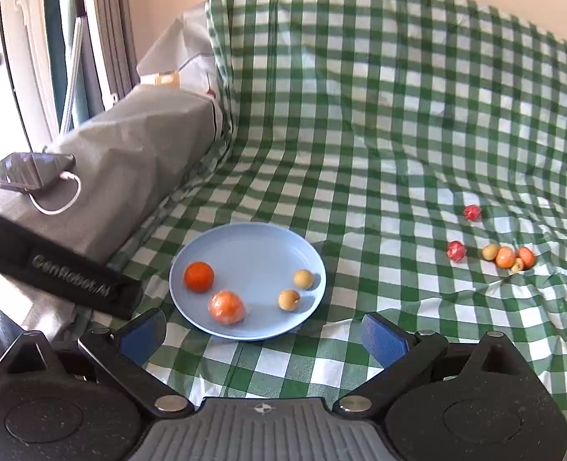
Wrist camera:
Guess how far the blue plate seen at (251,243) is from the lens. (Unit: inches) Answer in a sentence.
The depth is 17.3 inches.
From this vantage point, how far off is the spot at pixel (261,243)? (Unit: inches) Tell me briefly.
Depth: 17.3 inches.
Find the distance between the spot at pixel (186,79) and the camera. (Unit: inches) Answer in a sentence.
It's 24.9 inches away.
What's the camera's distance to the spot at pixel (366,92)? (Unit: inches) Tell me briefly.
Around 24.2 inches.
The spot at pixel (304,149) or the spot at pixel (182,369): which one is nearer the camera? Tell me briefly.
Going with the spot at pixel (182,369).
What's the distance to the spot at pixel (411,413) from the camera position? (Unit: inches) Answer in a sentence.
The camera is 2.0 inches from the spot at pixel (411,413).
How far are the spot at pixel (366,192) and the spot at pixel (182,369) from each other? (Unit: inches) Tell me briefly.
Somewhere around 17.0 inches.
